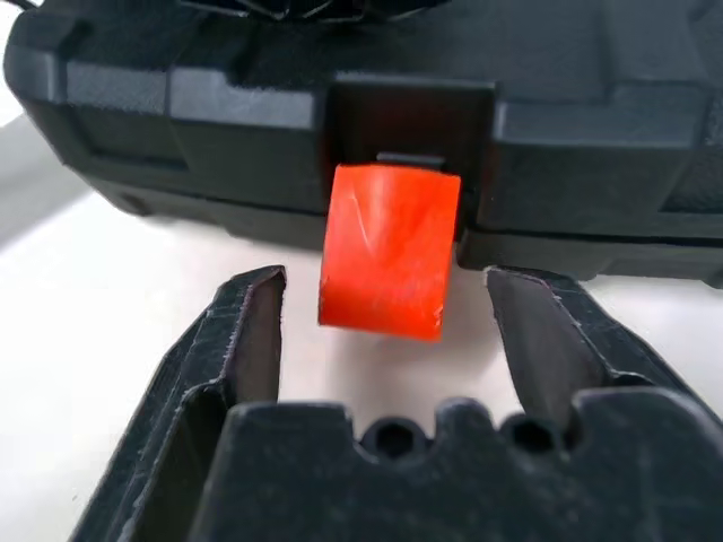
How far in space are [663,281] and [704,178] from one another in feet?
0.176

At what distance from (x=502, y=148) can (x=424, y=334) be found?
41 millimetres

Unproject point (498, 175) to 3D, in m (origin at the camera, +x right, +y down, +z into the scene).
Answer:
(0.029, -0.020, 0.092)

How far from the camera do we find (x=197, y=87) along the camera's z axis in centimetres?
9.7

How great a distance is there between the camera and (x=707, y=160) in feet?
0.272

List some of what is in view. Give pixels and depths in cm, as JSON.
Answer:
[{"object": "case", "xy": [588, 125], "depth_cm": 8.3}, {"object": "small orange latch", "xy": [389, 250], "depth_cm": 9.3}]

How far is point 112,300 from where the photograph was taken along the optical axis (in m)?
0.149

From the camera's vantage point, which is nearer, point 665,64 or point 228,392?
point 228,392

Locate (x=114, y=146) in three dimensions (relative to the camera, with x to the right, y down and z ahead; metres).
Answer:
(-0.066, -0.033, 0.117)

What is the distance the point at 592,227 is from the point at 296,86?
0.243 feet

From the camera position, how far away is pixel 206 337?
0.226 ft

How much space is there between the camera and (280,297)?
10.4 centimetres

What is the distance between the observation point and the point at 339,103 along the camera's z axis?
3.74 inches

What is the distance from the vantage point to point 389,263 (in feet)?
0.307

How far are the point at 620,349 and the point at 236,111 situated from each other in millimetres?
86

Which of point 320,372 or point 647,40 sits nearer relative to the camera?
point 647,40

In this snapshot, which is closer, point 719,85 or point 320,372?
point 719,85

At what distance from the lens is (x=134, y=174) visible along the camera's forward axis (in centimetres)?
12.3
